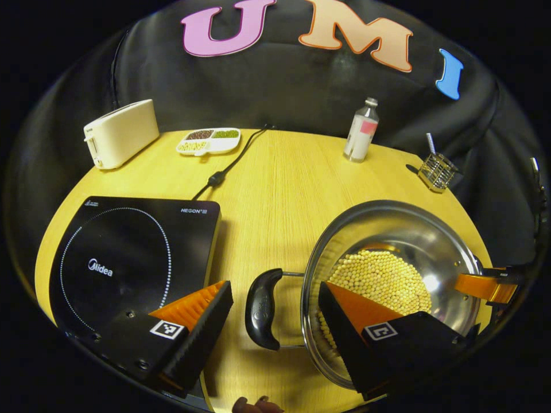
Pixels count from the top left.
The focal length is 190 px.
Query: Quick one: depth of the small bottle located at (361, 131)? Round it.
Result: approx. 35 centimeters
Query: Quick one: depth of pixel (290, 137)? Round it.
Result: approx. 50 centimeters
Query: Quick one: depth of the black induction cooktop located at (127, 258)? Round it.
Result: approx. 14 centimeters
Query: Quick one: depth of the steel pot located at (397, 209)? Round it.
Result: approx. 19 centimeters
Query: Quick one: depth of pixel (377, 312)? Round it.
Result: approx. 8 centimeters
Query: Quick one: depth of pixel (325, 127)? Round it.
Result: approx. 53 centimeters
